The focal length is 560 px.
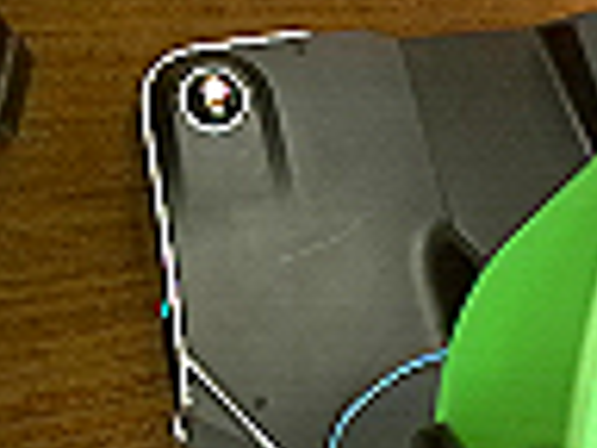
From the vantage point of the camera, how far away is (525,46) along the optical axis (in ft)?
1.878

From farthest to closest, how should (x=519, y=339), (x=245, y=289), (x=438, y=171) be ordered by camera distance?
(x=438, y=171)
(x=245, y=289)
(x=519, y=339)

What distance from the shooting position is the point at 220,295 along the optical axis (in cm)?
42.8

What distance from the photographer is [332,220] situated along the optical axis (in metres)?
0.453

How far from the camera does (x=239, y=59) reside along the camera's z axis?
1.565 feet

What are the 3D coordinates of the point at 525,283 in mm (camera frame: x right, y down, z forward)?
(53, 14, 128)

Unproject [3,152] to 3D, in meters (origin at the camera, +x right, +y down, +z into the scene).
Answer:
(-0.280, -0.069, 0.572)

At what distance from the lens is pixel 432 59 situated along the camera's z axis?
55.6 centimetres

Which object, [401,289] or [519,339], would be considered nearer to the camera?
[519,339]

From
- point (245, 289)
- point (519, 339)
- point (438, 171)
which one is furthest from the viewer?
point (438, 171)

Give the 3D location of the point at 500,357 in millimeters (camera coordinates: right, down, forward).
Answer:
(46, 30, 125)

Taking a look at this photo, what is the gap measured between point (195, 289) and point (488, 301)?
313mm

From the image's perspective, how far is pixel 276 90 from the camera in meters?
0.476

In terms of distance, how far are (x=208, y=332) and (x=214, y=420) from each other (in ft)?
0.200

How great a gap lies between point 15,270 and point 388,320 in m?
0.346

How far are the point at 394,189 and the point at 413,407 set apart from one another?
0.172m

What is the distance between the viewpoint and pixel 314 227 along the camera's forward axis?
0.450 meters

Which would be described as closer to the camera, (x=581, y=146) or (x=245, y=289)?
(x=245, y=289)

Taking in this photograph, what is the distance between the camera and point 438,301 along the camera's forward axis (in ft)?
1.454

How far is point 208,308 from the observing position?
42.5 centimetres

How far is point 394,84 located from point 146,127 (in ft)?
0.699

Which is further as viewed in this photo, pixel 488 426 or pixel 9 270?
pixel 9 270

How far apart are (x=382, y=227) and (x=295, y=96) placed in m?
0.133
